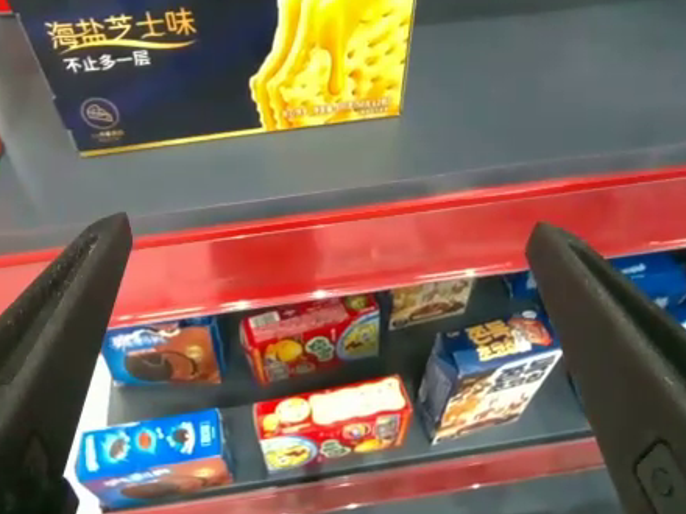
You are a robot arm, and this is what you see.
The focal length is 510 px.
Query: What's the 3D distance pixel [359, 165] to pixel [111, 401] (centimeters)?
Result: 46.2cm
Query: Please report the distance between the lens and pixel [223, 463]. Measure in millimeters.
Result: Roughly 447mm from the viewpoint.
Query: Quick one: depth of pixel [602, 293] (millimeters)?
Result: Maybe 102mm.
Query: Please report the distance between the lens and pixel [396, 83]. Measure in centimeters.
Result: Maybe 23.9cm.
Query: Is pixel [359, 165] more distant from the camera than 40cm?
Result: no
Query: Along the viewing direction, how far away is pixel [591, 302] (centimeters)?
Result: I'd say 10.3cm.
